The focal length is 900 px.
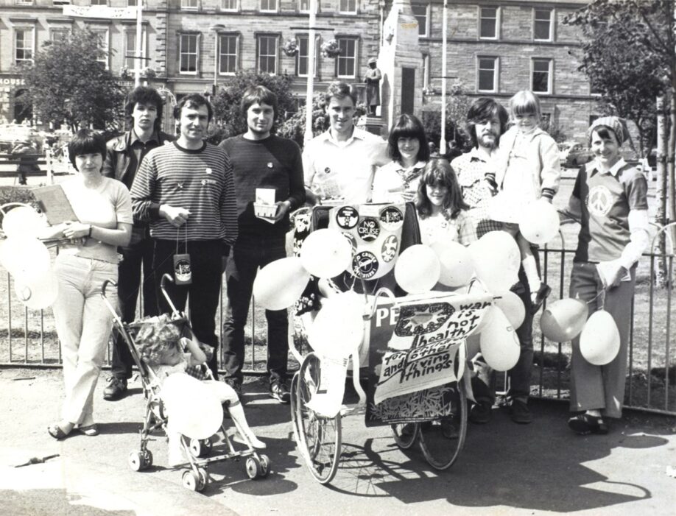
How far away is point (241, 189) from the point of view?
6.39 meters

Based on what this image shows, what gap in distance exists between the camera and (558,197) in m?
25.7

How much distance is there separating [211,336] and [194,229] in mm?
789

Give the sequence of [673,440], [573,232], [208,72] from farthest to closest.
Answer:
[208,72], [573,232], [673,440]

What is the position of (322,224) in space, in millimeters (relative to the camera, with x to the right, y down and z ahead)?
(-94, -200, 5293)

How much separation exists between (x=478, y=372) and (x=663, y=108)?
300 inches

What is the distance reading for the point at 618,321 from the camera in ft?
18.7

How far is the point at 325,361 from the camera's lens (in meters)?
4.77

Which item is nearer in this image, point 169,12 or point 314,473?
point 314,473

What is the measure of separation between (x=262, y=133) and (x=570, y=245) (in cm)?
1127

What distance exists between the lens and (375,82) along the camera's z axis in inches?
1051

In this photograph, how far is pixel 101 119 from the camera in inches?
1549

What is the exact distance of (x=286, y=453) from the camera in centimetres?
546

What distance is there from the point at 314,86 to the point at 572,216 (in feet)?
169

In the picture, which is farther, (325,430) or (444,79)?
(444,79)

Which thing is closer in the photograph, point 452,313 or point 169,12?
point 452,313

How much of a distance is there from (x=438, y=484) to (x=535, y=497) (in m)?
0.53

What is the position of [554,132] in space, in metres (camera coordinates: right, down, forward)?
(12.41, -7.16, 51.25)

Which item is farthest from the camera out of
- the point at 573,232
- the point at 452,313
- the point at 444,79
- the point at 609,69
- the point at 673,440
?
the point at 444,79

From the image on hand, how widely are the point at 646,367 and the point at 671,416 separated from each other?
1433mm

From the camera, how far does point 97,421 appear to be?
603cm

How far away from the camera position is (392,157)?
612 centimetres

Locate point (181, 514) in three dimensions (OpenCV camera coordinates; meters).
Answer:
(-0.77, 1.27, 4.43)
